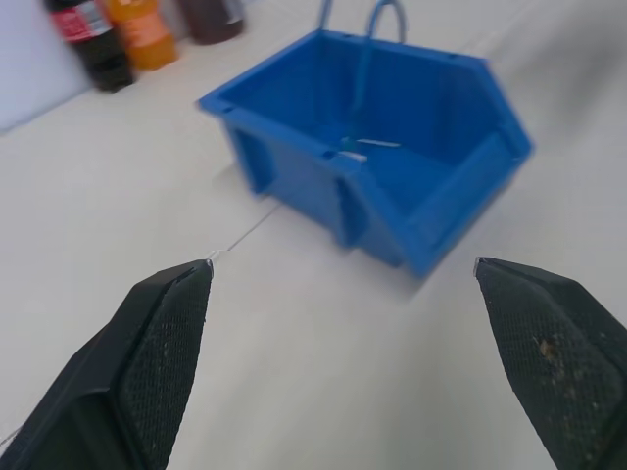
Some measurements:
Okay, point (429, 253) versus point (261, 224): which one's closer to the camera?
Point (429, 253)
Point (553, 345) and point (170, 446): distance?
Around 7.4 cm
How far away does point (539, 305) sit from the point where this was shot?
Around 7.5 cm
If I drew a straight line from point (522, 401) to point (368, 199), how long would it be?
Around 12.2 cm
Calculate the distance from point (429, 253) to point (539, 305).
Around 13.5 cm
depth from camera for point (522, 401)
Around 8.1 cm
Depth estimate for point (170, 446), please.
Around 7.3 cm
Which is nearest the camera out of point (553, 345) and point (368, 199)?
Point (553, 345)
